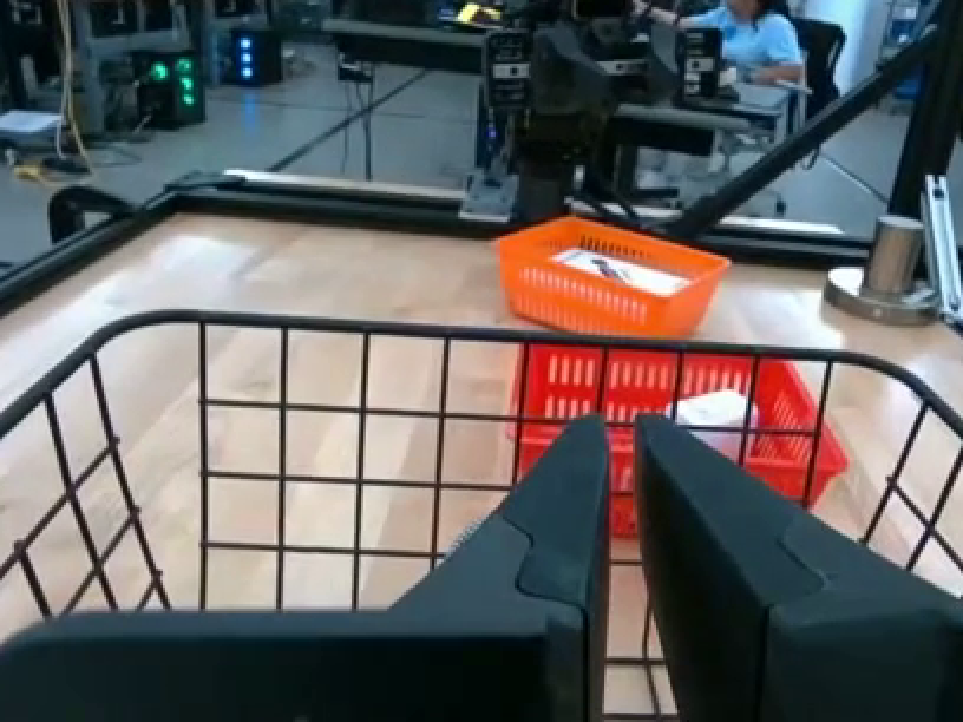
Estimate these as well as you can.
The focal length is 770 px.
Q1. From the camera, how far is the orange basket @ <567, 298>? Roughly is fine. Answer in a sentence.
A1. The photo places the orange basket @ <567, 298> at a depth of 549 millimeters.

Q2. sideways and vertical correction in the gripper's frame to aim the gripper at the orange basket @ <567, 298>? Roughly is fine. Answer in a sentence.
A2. Aligning the claw with the orange basket @ <567, 298> in the end effector's frame takes 5 millimeters to the right and 127 millimeters down.

